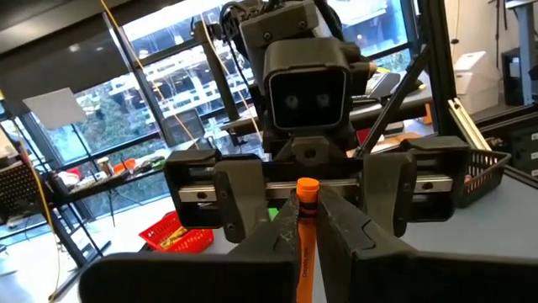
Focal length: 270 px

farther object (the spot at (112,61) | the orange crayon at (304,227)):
The spot at (112,61).
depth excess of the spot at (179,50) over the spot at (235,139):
6.2 feet.
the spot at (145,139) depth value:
10.8 feet.
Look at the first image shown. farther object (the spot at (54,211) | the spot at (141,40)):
The spot at (141,40).
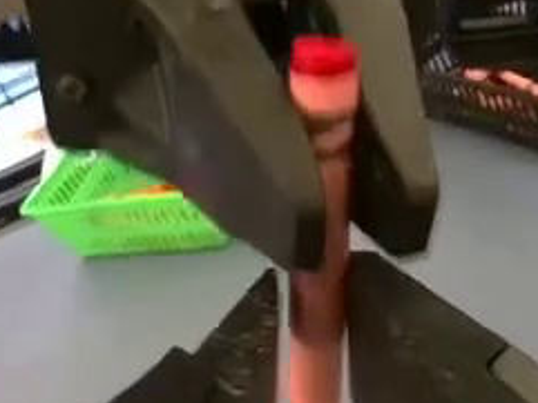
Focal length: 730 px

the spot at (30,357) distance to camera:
1.5 feet.
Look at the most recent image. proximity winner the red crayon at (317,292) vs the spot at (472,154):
The red crayon at (317,292).
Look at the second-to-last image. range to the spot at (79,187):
6.6 feet.
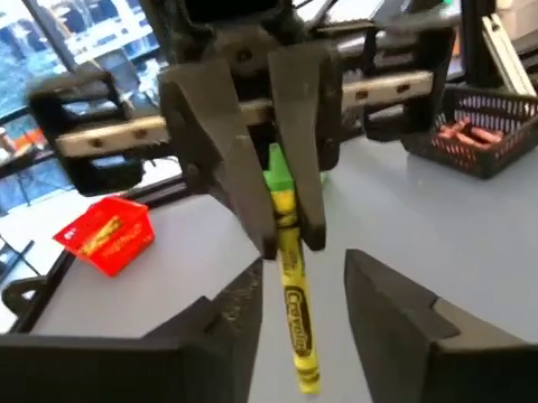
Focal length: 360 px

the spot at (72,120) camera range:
0.5 feet.
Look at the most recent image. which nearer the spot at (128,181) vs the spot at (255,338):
The spot at (255,338).
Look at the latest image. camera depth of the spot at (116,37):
9.6 feet.
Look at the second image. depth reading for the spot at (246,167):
0.3 feet.
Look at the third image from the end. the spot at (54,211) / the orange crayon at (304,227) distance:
9.0 feet.
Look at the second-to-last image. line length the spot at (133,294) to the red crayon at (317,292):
1.3 feet.
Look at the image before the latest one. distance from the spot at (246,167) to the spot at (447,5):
0.3 feet.
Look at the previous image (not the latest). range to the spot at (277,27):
0.5 feet.
